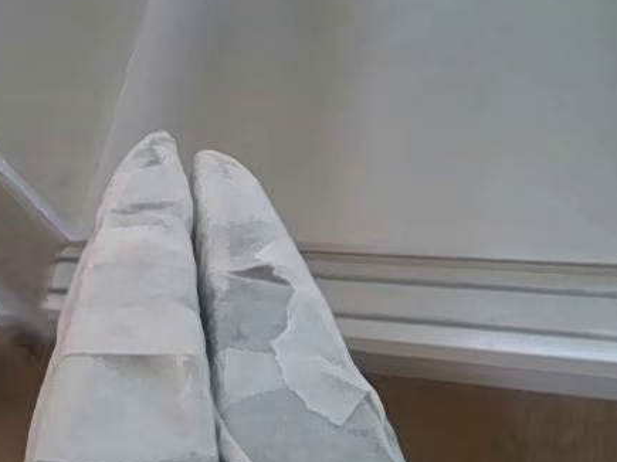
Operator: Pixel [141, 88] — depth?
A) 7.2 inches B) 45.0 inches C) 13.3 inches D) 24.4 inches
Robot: B) 45.0 inches
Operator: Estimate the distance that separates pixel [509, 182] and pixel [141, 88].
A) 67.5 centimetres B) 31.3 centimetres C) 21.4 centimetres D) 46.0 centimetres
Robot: D) 46.0 centimetres
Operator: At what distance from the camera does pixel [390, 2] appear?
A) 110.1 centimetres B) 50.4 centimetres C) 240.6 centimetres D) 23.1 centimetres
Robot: A) 110.1 centimetres
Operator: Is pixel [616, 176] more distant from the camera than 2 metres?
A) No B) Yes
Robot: A) No
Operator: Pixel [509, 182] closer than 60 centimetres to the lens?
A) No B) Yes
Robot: A) No
